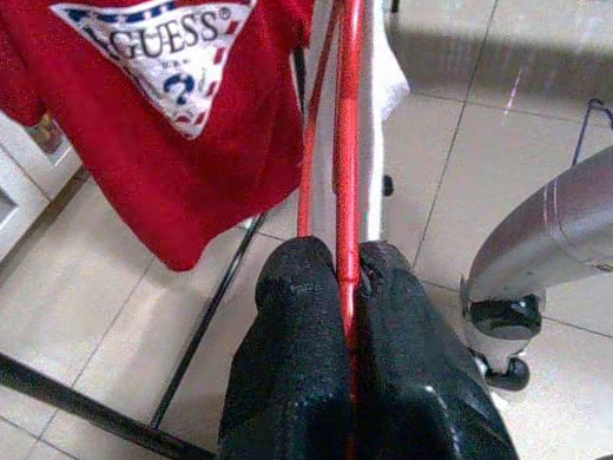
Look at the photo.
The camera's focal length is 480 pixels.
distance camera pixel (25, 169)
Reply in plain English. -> The camera sees pixel (25, 169) at a depth of 102.4 centimeters.
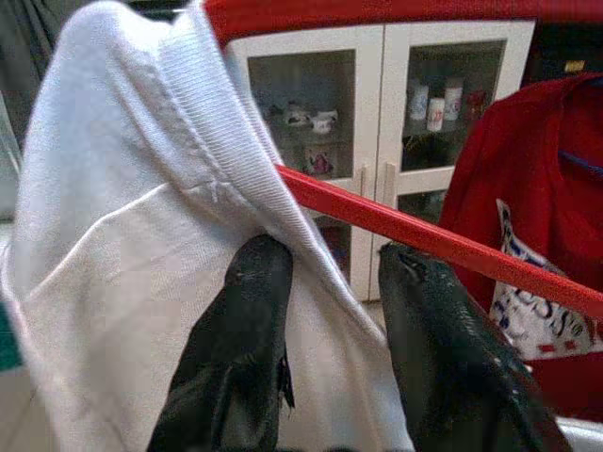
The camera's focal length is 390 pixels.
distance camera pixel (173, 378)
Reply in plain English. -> The camera sees pixel (173, 378) at a depth of 6.3 centimeters.
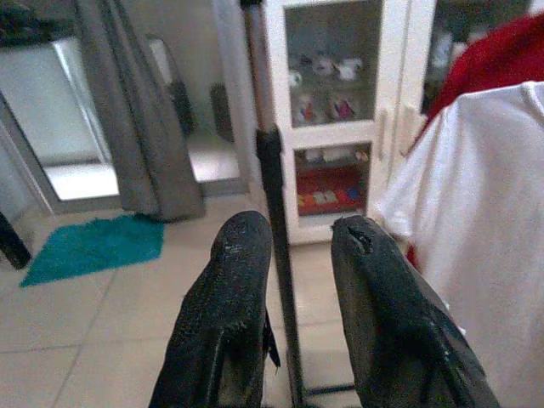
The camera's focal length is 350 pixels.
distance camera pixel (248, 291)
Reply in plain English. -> The camera sees pixel (248, 291) at a depth of 6.6 centimeters.
